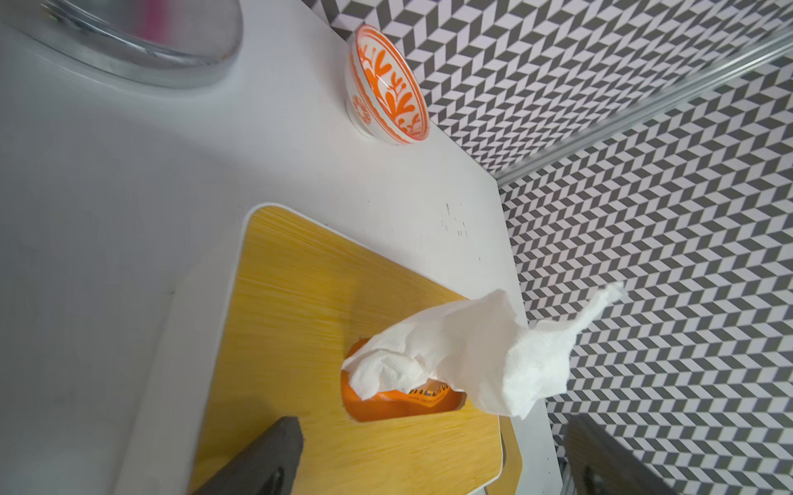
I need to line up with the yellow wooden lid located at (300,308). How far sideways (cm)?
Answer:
left: 4.9 centimetres
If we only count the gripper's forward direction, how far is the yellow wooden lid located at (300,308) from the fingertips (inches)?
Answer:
~1.2 inches
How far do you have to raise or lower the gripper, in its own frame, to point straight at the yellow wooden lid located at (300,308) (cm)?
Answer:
up: 2.2 centimetres
